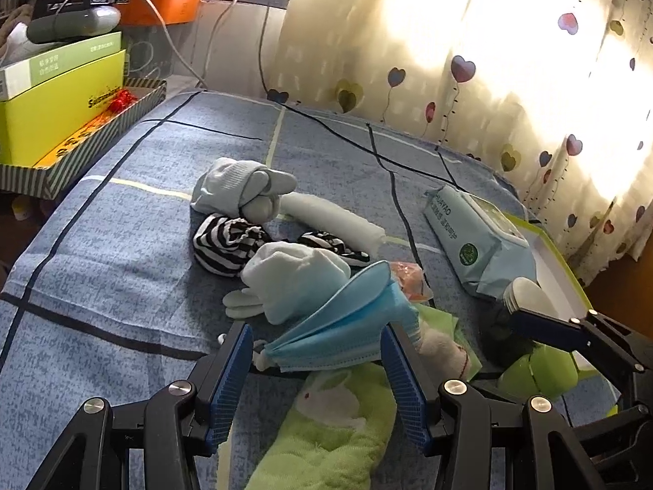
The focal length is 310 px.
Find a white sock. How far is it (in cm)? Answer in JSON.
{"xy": [297, 275], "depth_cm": 16.6}
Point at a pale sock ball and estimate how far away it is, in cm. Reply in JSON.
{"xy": [237, 186], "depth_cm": 23.6}
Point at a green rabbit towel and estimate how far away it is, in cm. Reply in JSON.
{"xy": [326, 454], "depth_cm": 13.0}
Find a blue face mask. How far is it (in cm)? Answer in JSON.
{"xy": [341, 325], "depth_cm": 15.6}
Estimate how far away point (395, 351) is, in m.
0.101
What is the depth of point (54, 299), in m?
0.152
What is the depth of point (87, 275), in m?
0.175
